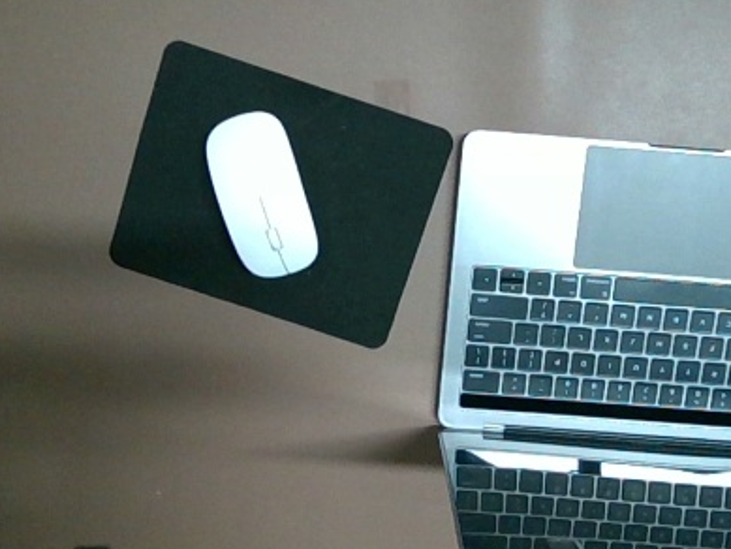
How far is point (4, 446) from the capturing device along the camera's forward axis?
540 mm

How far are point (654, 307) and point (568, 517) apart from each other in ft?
0.618

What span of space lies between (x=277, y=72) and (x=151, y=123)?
93 mm

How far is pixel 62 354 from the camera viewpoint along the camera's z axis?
1.733 feet

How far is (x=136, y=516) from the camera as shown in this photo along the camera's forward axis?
1.789ft

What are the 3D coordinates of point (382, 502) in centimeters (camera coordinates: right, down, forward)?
(1.3, 16.9, 53.7)

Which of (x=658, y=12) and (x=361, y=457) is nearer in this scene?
(x=658, y=12)

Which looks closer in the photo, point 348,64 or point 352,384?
point 348,64

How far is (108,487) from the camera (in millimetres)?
543

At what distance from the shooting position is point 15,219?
1.686ft

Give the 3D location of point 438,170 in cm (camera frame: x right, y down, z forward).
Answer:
(5.0, -7.1, 49.9)

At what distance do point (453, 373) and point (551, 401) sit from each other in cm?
7.3

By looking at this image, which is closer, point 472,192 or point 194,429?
point 472,192

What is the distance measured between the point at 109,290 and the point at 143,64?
15.8 centimetres

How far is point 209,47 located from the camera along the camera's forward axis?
19.35 inches

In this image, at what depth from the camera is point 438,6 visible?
48.3cm

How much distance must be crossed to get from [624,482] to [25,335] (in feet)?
1.386

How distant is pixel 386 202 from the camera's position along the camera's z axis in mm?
503

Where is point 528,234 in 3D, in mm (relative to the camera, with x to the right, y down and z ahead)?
(112, -28, 498)

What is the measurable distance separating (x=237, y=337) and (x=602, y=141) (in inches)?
11.26

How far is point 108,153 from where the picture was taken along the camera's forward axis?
505mm
